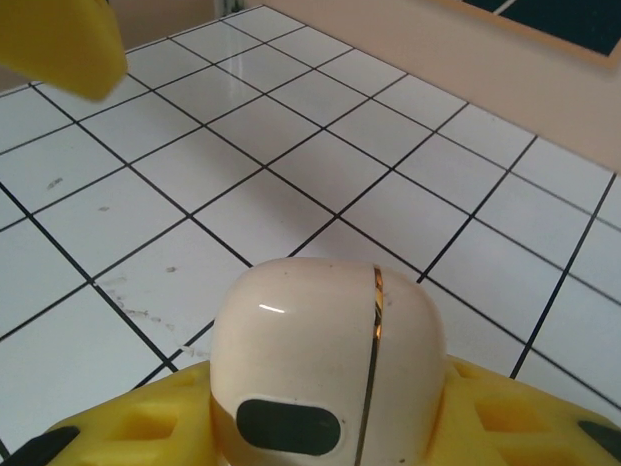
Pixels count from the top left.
How far off is the spot at pixel x=566, y=176 from whoever took this picture, in cm? Say it as you would aloud. -> forty-six centimetres
The spot at pixel x=541, y=199 is it farther from camera than the spot at pixel x=170, y=92? Yes or no? -> no
Can you tell me whether the spot at pixel x=176, y=190 or the spot at pixel x=275, y=143 is closer to the camera? -> the spot at pixel x=176, y=190
